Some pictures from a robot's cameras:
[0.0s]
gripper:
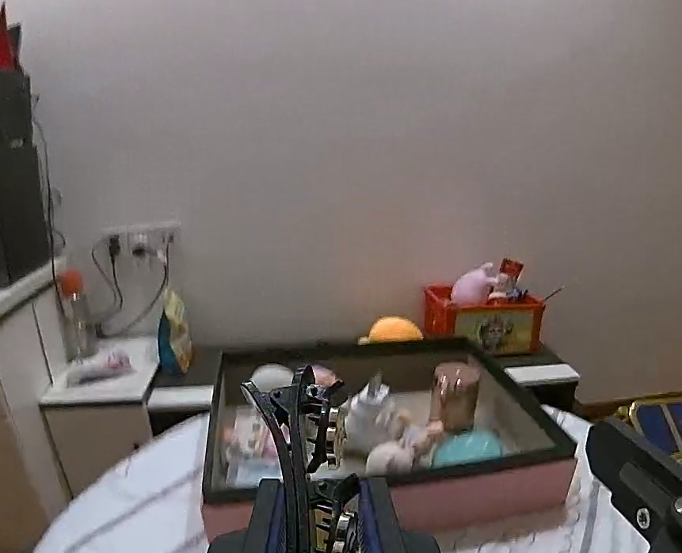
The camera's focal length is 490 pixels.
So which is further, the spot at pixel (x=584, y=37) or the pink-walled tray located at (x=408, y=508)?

The spot at pixel (x=584, y=37).

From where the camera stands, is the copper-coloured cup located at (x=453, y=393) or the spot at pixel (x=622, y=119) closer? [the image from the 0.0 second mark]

The copper-coloured cup located at (x=453, y=393).

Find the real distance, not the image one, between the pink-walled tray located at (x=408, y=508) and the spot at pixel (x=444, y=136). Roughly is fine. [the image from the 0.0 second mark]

4 ft.

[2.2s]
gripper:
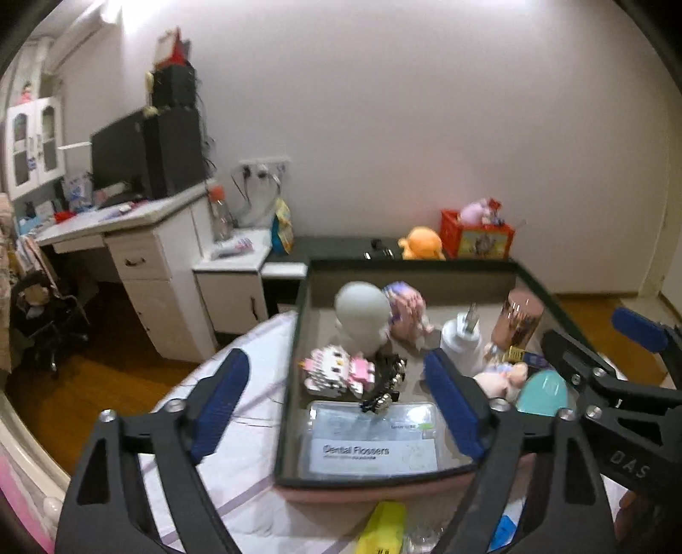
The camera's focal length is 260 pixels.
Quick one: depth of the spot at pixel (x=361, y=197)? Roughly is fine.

4 ft.

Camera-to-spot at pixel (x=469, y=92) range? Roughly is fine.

3 ft.

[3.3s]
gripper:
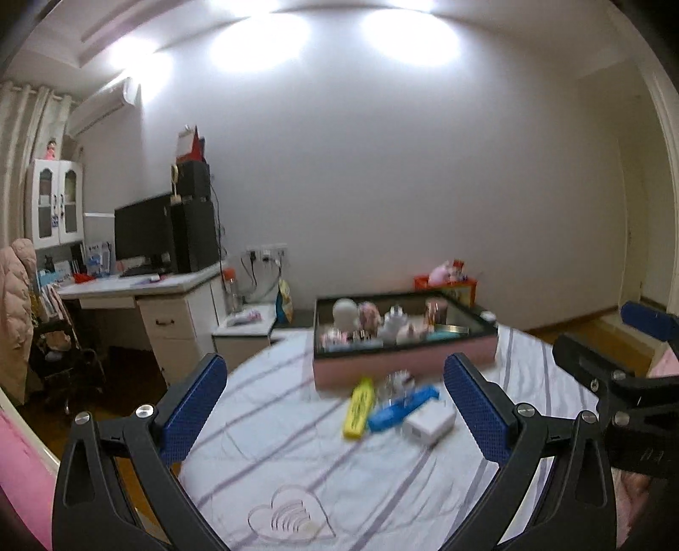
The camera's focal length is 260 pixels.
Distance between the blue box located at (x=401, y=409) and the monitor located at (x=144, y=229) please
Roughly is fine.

5 ft.

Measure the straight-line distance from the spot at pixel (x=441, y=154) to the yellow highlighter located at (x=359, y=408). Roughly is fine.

5 ft.

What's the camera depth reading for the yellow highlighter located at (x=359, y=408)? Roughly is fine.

1 ft.

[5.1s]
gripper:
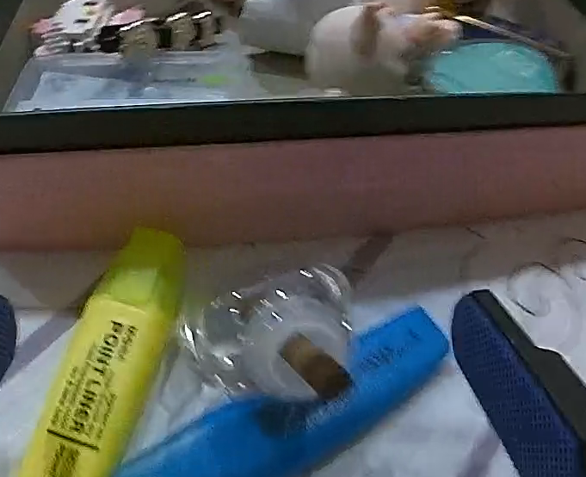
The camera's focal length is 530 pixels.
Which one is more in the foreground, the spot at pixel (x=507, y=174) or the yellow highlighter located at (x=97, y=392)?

The yellow highlighter located at (x=97, y=392).

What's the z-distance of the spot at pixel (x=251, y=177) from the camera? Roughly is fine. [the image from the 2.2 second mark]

4 ft.

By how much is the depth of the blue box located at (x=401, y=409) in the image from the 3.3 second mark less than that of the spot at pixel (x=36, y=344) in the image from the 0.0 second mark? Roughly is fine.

3 ft.

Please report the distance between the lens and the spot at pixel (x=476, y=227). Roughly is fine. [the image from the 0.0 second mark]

5 ft.

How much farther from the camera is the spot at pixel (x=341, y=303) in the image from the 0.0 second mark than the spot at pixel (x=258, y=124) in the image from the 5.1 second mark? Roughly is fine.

4 ft.

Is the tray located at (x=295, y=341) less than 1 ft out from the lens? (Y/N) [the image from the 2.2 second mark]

Y.

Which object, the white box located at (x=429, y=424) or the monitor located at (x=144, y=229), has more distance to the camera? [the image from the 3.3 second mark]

The monitor.

